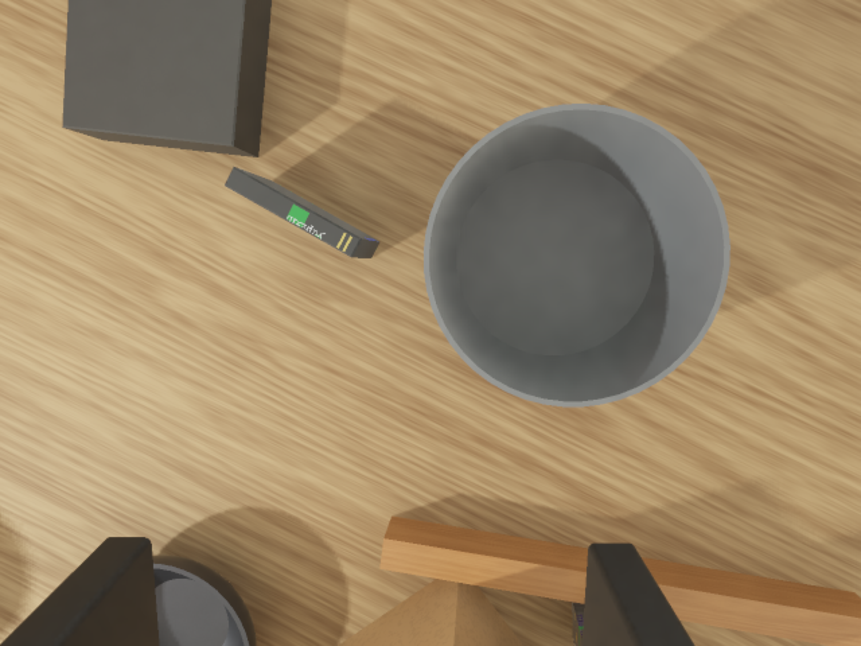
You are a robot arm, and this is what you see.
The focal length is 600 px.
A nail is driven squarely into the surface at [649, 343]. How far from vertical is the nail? Around 83°
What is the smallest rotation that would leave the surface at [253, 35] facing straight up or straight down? Around 90°
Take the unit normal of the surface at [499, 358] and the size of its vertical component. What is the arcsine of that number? Around 10°
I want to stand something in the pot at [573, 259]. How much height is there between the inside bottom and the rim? Around 0.059 m
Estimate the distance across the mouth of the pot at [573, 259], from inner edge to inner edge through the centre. Around 0.105 m
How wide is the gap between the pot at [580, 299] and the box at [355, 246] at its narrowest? Around 0.028 m
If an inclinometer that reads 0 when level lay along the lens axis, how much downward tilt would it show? Around 82°
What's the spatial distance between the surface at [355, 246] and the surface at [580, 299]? Around 0.107 m
